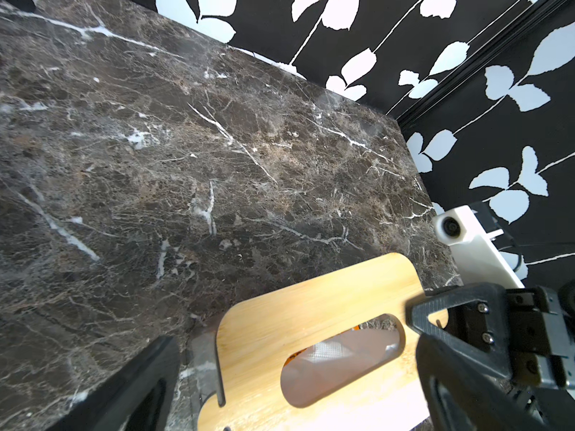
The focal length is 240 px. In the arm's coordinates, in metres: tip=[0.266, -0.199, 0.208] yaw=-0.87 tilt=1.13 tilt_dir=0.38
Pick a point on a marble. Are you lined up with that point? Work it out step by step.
Marble: pixel (170, 180)
Spot straight below the gripper: (226, 356)
Gap right in the picture ≈ -0.059 m
Gap up in the picture ≈ 0.178 m
Picture right, in the arm's axes = (cos(yaw), sin(yaw)) = (cos(-0.87), sin(-0.87)) = (0.645, -0.764)
Picture up, in the arm's axes = (-sin(yaw), cos(yaw)) = (0.764, 0.645)
Move = gap right × picture right + gap up × picture up = -0.059 × (0.645, -0.764) + 0.178 × (0.764, 0.645) = (0.098, 0.160) m
Goal = tip + move = (0.266, -0.199) + (0.098, 0.160) = (0.364, -0.039) m
Length of the move = √(0.098² + 0.160²) = 0.188 m
Lined up (within 0.02 m)? 0.188 ≥ 0.02, so no
